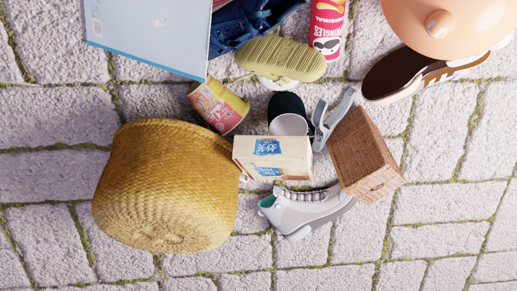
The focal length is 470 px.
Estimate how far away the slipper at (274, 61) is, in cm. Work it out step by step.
Edge pixels: (237, 49), (318, 78)
True span across the line of sight ≈ 17.4 cm
Apparent span = √((318 − 237)² + (78 − 49)²) = 86 px
Depth = focal length × true span / apparent span = 470 × 17.4 / 86 = 95.1 cm
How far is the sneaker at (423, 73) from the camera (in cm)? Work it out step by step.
Edge pixels: (363, 98), (490, 51)
True span across the line of sight ≈ 29.5 cm
Apparent span = √((490 − 363)² + (98 − 51)²) = 135 px
Depth = focal length × true span / apparent span = 470 × 29.5 / 135 = 102.7 cm
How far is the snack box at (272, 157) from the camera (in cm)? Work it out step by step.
Edge pixels: (232, 157), (312, 158)
True span across the line of sight ≈ 17.7 cm
Apparent span = √((312 − 232)² + (158 − 157)²) = 80 px
Depth = focal length × true span / apparent span = 470 × 17.7 / 80 = 104.0 cm
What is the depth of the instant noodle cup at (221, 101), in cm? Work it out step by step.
Edge pixels: (190, 85), (240, 122)
True span across the line of sight ≈ 13.1 cm
Apparent span = √((240 − 190)² + (122 − 85)²) = 62 px
Depth = focal length × true span / apparent span = 470 × 13.1 / 62 = 99.3 cm
